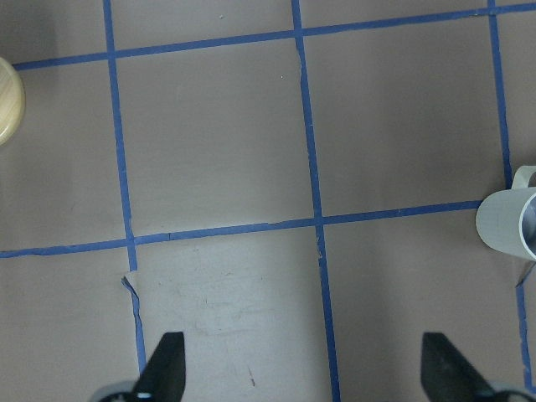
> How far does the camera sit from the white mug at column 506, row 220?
It's 41.6 cm away.
